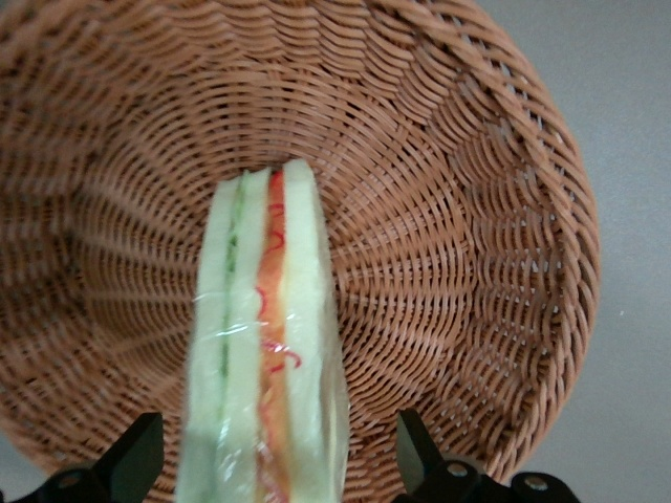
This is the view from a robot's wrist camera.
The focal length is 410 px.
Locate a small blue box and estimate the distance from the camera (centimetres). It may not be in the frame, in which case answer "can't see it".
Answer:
can't see it
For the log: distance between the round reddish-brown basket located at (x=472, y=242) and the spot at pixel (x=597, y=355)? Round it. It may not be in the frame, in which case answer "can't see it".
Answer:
11 cm
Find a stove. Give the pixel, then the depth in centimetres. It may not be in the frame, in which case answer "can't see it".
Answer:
can't see it
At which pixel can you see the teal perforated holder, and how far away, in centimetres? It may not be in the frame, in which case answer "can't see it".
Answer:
can't see it
